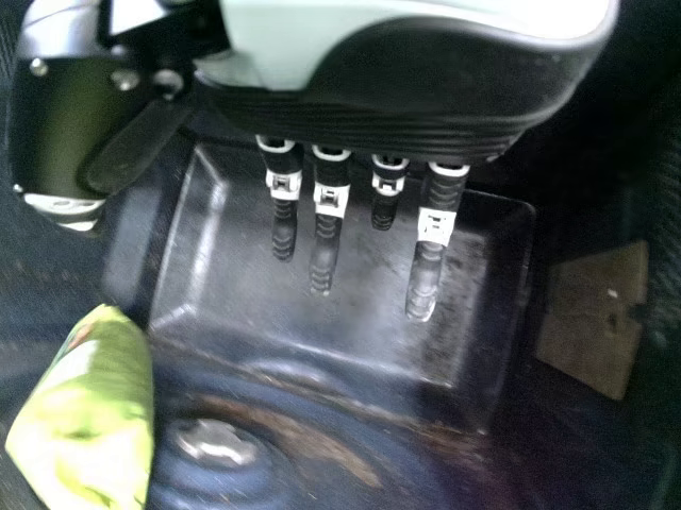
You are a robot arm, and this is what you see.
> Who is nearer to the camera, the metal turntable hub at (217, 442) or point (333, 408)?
metal turntable hub at (217, 442)
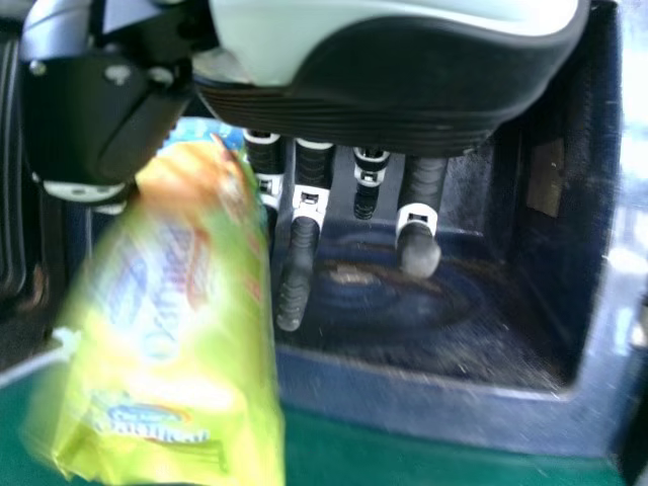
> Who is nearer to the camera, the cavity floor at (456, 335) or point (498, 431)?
point (498, 431)
